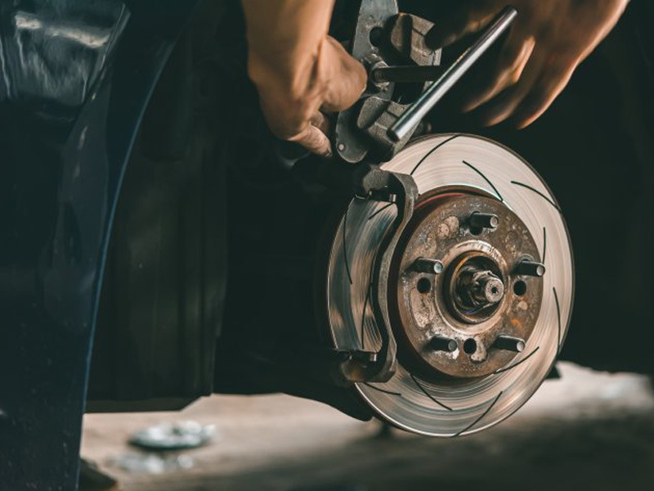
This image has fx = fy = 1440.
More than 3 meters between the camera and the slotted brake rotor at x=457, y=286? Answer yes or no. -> no
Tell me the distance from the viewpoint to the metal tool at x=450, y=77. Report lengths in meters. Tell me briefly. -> Its depth is about 1.21 meters.
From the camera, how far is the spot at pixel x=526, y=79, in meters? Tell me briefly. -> Close to 1.35 meters.
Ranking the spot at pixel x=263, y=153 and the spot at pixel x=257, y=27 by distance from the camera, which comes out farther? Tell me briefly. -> That's the spot at pixel x=263, y=153.
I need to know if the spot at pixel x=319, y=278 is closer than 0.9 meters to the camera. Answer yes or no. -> no
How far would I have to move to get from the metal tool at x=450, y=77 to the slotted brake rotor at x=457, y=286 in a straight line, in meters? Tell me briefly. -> Looks like 0.20 meters.
